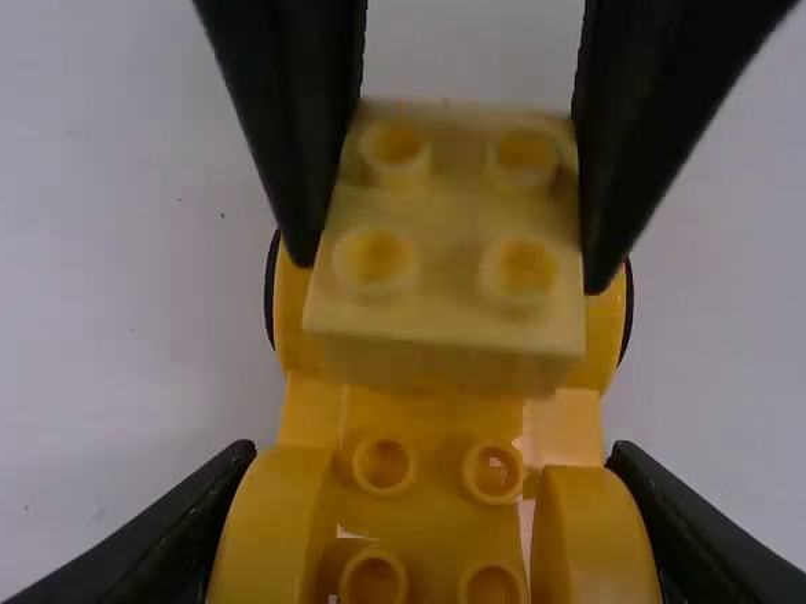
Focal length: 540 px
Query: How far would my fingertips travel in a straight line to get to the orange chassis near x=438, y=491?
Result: It measures 14 millimetres.
